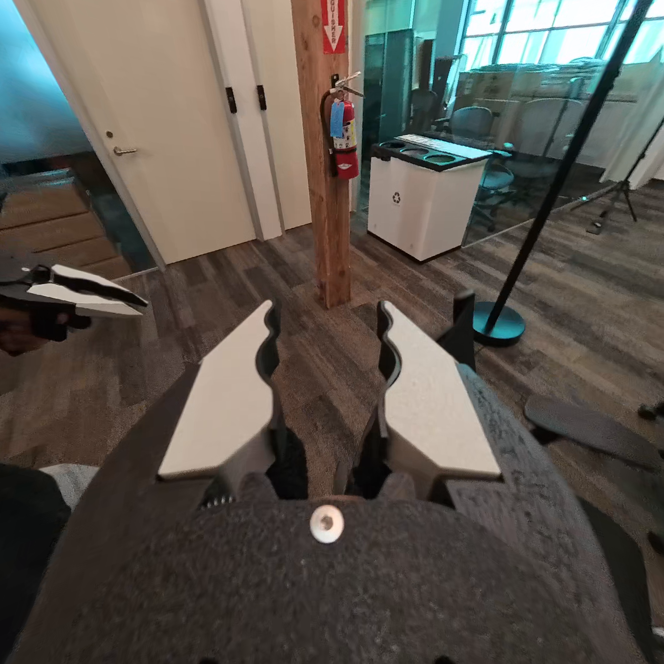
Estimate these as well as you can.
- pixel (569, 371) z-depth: 159 centimeters.
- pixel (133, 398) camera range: 158 centimeters.
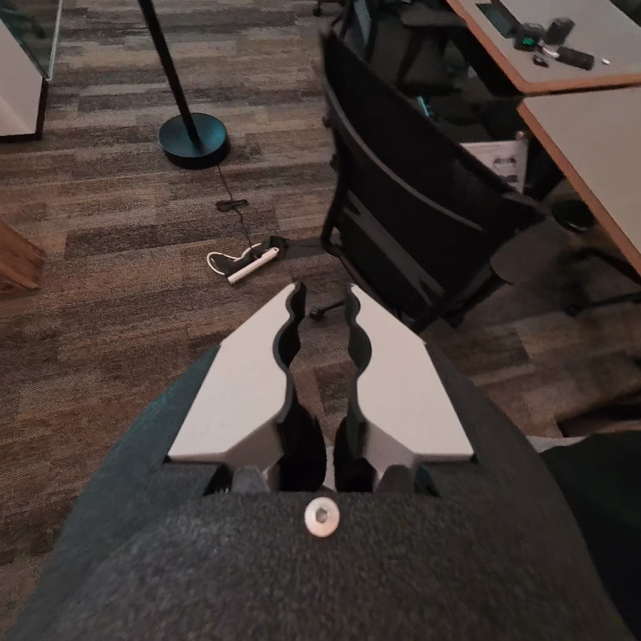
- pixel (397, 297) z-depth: 89 centimeters.
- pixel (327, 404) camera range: 120 centimeters.
